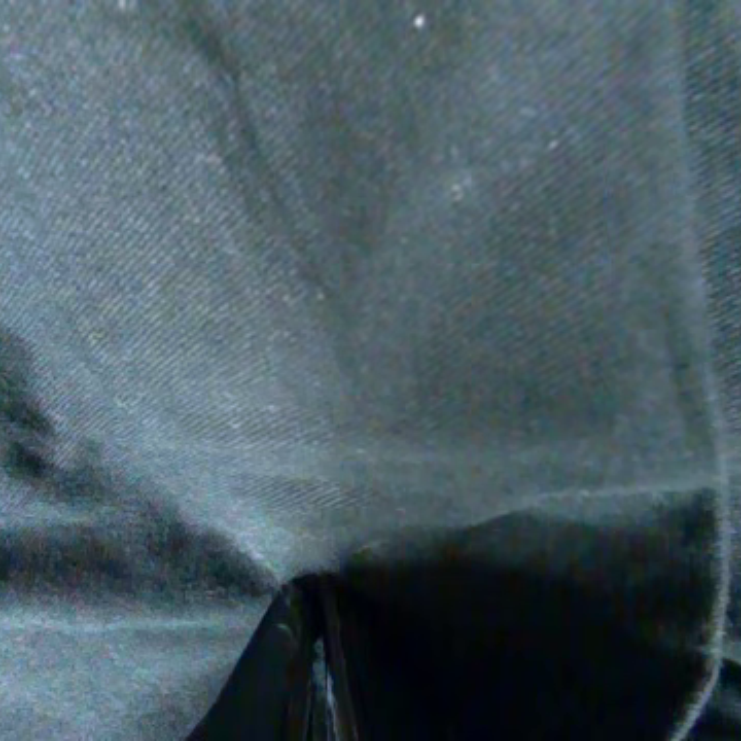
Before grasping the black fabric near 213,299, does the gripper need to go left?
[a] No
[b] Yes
b
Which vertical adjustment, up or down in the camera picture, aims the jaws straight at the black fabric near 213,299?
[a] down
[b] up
b
